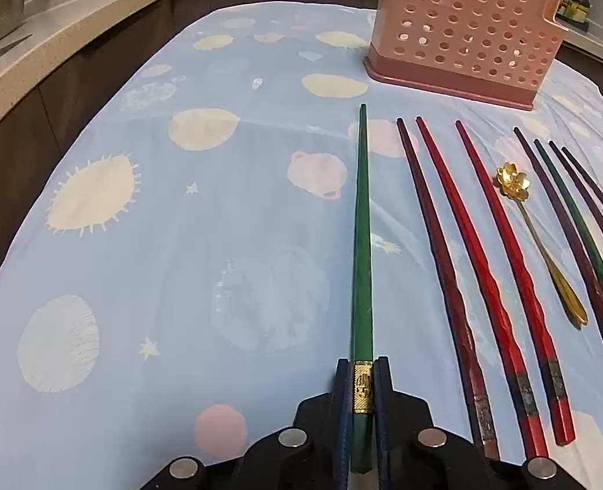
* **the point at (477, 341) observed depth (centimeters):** 14
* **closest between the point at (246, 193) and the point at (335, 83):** point at (246, 193)
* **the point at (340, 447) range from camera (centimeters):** 7
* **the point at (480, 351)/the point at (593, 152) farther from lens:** point at (593, 152)
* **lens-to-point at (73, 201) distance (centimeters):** 19
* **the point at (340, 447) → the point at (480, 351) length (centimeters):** 9
